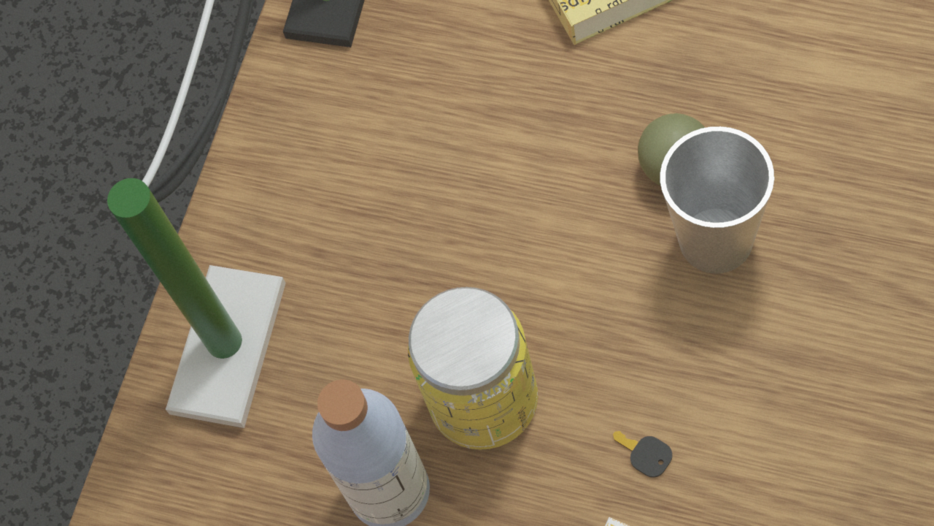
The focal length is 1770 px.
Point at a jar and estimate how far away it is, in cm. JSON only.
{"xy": [473, 367], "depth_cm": 118.5}
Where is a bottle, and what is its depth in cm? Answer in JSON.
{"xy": [369, 454], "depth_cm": 114.8}
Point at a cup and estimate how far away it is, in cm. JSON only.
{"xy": [716, 193], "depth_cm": 132.5}
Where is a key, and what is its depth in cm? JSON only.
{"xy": [646, 454], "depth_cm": 127.2}
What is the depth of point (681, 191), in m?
1.30
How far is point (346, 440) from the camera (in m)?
1.14
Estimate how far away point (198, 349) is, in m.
1.33
